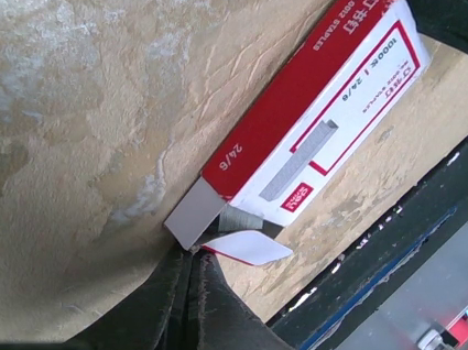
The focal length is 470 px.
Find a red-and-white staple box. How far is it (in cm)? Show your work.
Position in the image: (318, 105)
Edge pixels: (237, 210), (406, 2)
Apparent span = √((406 - 237)² + (210 - 2)²) = 268 px
True span ≈ 6.9 cm
Distance = focal length · true span / apparent span = 470 · 6.9 / 268 = 12.1 cm
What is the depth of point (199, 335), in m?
0.079
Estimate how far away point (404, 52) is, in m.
0.129
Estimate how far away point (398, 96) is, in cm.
14.0
